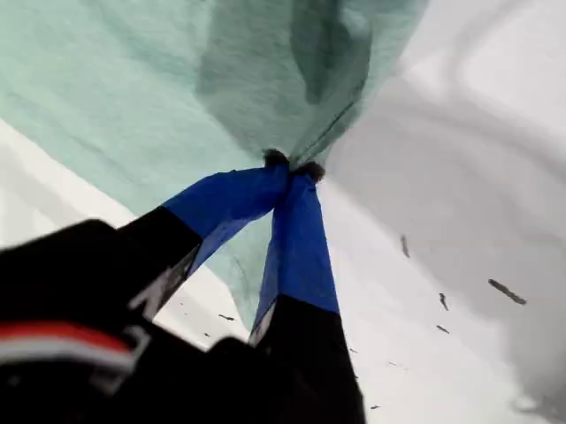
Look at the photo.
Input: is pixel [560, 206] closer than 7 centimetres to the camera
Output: no
